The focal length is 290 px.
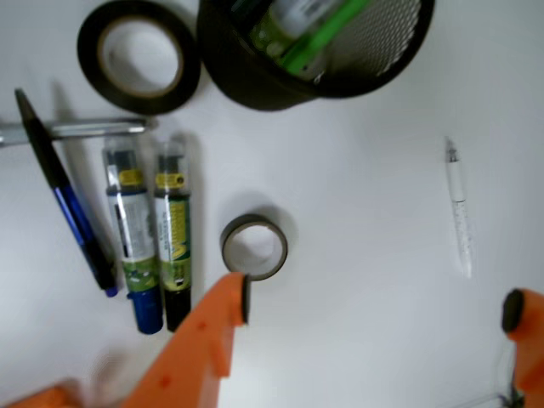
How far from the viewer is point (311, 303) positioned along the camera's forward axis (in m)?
0.25

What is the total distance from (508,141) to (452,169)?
6.8 cm

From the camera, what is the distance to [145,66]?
176 millimetres

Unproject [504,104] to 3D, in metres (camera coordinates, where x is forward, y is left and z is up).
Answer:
(0.260, -0.200, 0.094)

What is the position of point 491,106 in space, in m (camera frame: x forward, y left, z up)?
(0.256, -0.186, 0.091)

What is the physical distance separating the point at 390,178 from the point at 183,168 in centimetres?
16.6

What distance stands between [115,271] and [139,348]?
6.5 cm

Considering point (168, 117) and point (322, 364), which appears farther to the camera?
point (322, 364)

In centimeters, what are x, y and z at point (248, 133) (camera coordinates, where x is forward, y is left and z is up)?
(20.2, 2.3, 5.3)

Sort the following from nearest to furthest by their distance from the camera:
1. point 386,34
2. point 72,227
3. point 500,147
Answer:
point 386,34
point 72,227
point 500,147

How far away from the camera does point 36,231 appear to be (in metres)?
0.18

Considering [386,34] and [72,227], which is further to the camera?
[72,227]

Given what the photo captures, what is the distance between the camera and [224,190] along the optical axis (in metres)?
0.21

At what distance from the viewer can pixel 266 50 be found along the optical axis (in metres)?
0.15

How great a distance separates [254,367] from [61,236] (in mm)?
178

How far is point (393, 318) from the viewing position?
28.1cm

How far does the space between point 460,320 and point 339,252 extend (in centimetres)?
17.3

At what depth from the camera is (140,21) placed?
0.16 meters

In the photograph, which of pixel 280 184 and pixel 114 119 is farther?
pixel 280 184

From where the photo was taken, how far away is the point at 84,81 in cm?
16.8

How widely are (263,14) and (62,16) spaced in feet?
0.38

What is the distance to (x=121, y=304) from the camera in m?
0.20

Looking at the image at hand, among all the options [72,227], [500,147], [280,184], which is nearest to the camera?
[72,227]
